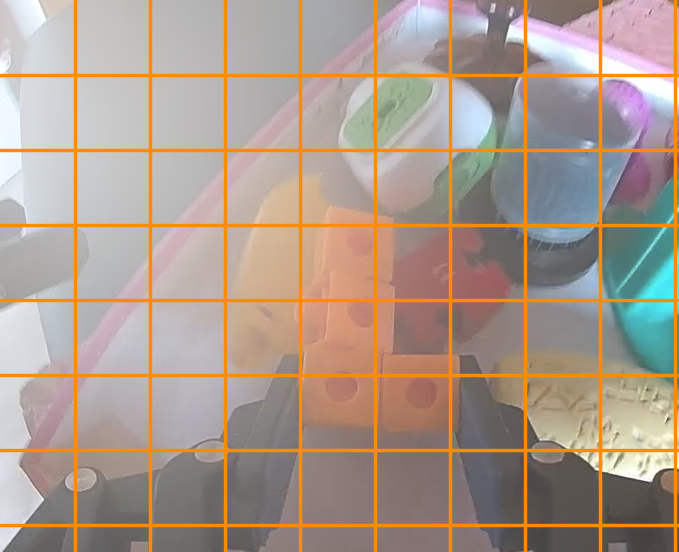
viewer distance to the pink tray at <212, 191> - 16 cm
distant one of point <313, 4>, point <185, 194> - point <313, 4>
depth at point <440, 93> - 13 cm
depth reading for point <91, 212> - 25 cm
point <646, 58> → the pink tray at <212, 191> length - 30 cm
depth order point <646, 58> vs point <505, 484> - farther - point <646, 58>
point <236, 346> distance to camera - 14 cm
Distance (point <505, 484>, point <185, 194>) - 22 cm
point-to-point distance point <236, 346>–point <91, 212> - 18 cm
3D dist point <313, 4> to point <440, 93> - 32 cm
